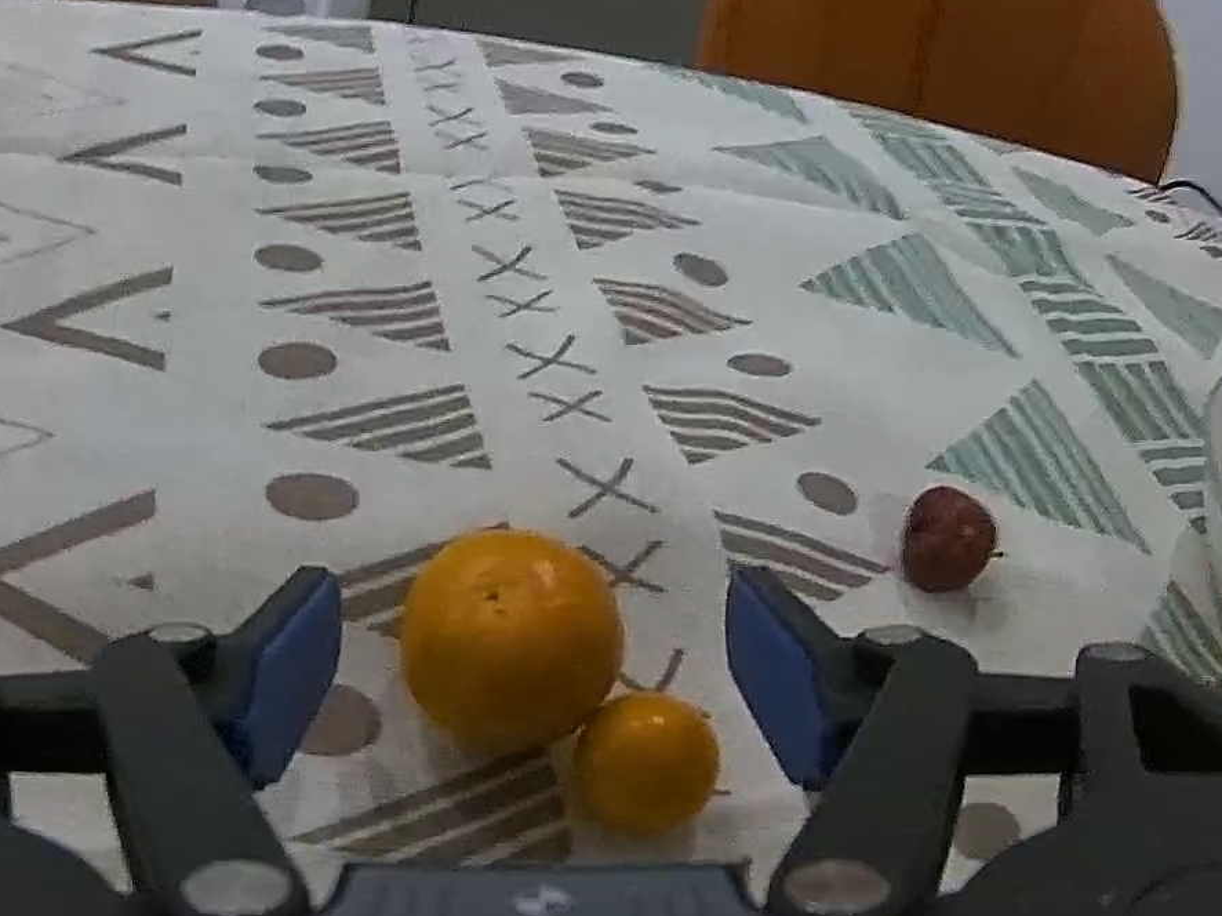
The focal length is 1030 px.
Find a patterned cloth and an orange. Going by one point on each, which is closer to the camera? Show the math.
Patterned cloth: at (39, 329), depth ≈ 23.1 cm
Orange: at (515, 640), depth ≈ 16.3 cm
Compare the depths: 16.3 < 23.1
Answer: orange
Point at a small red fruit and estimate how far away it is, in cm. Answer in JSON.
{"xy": [950, 534], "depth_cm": 22.6}
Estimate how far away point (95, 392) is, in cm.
21.9
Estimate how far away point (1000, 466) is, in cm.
27.6
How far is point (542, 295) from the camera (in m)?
0.291
